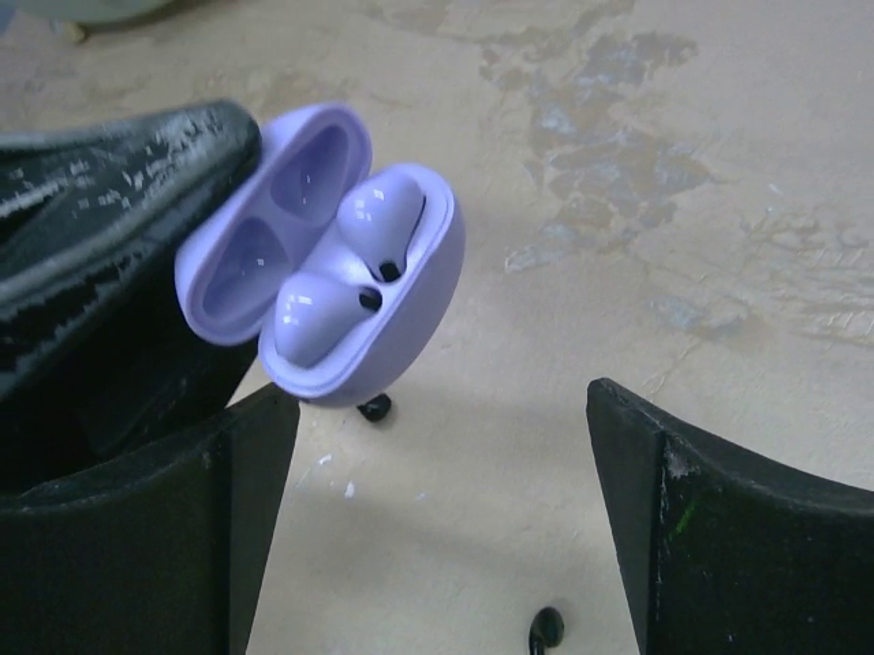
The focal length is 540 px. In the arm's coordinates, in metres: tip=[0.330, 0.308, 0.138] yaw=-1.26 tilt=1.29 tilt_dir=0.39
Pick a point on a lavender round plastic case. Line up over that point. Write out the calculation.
Lavender round plastic case: pixel (275, 231)
Where the gripper would land: (442, 391)
Offset right in the picture ≈ -0.010 m
Offset up in the picture ≈ 0.011 m
Picture right, in the arm's axes = (cos(yaw), sin(yaw)) = (cos(-1.26), sin(-1.26)) = (0.306, -0.952)
Picture up, in the arm's axes = (-sin(yaw), cos(yaw)) = (0.952, 0.306)
Move = offset right × picture right + offset up × picture up = -0.010 × (0.306, -0.952) + 0.011 × (0.952, 0.306) = (0.007, 0.013) m
Target = tip + move = (0.330, 0.308) + (0.007, 0.013) = (0.337, 0.321) m
Length of the move = √(0.007² + 0.013²) = 0.015 m
Lined up before moving (within 0.02 m)? 0.015 < 0.02, so yes
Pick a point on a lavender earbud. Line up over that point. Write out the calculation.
Lavender earbud: pixel (380, 212)
Where the gripper would land: (442, 391)
Offset right in the picture ≈ 0.008 m, ignoring height (the point only appears left of the landing spot because of the viewpoint)
Offset up in the picture ≈ 0.012 m
Picture right, in the arm's axes = (cos(yaw), sin(yaw)) = (cos(-1.26), sin(-1.26)) = (0.306, -0.952)
Picture up, in the arm's axes = (-sin(yaw), cos(yaw)) = (0.952, 0.306)
Move = offset right × picture right + offset up × picture up = 0.008 × (0.306, -0.952) + 0.012 × (0.952, 0.306) = (0.014, -0.004) m
Target = tip + move = (0.330, 0.308) + (0.014, -0.004) = (0.344, 0.304) m
Length of the move = √(0.014² + (-0.004)²) = 0.015 m
Lined up before moving (within 0.02 m)? 0.015 < 0.02, so yes
